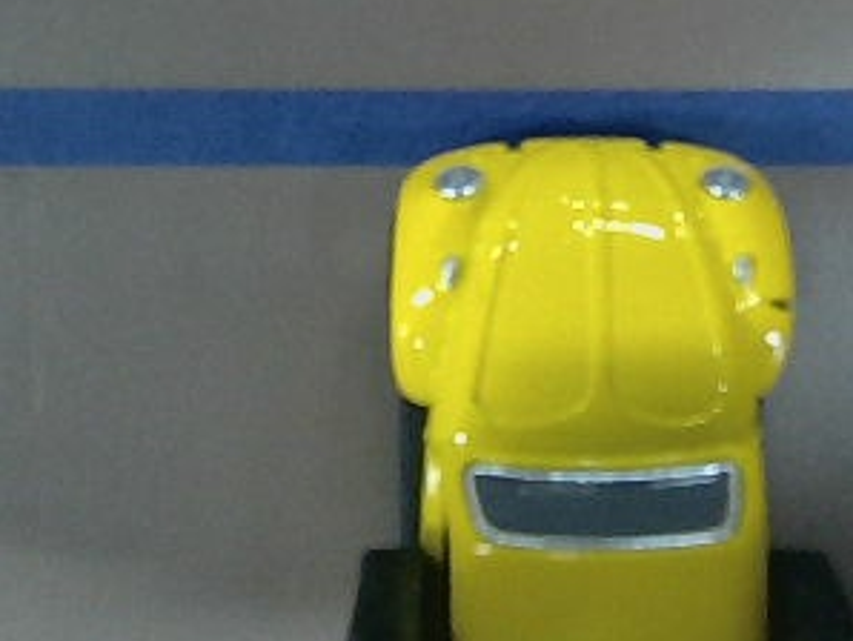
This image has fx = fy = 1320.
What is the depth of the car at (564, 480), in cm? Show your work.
Real size ≈ 3.8 cm
Endpoints: (419, 480), (765, 480)
Size in the image = 765 - 419 = 346 px
Distance from the camera = focal length × real size / size in the image = 1320 × 3.8 / 346 = 14.5 cm
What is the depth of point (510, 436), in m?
0.141
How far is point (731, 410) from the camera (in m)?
0.143
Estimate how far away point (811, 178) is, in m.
0.178
